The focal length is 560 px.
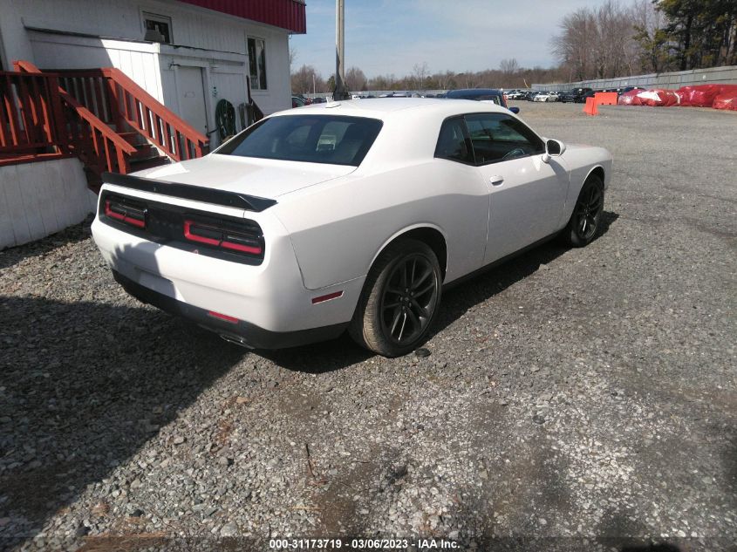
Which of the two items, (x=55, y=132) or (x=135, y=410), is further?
(x=55, y=132)

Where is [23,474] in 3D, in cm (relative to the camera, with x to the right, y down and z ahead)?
(-156, 90, 252)

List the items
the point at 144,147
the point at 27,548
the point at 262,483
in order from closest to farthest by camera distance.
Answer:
the point at 27,548, the point at 262,483, the point at 144,147

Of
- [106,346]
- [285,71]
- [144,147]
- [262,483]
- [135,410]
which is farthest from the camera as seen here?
[285,71]

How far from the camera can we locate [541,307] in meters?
4.47

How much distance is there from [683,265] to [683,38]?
7212 cm

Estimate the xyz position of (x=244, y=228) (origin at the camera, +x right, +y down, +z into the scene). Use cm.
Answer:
(-62, -24, 279)

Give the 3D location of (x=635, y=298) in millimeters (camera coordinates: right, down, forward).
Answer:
(2221, 189, 4633)

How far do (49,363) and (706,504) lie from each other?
145 inches

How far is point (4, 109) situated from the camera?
6.98 meters

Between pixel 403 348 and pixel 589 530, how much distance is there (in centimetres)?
163

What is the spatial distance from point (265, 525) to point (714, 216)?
7.35 m

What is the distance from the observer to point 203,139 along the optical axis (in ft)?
22.7

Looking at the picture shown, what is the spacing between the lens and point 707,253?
19.2ft

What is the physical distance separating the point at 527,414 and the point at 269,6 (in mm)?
13824

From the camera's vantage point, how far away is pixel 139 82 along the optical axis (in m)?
8.12

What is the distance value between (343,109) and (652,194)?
21.4 feet

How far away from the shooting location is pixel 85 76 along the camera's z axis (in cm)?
737

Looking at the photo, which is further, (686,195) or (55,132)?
(686,195)

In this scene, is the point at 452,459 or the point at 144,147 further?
the point at 144,147

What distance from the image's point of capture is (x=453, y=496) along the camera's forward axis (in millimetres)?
2438

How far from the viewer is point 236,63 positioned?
9914 millimetres

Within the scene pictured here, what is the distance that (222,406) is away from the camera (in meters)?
3.11
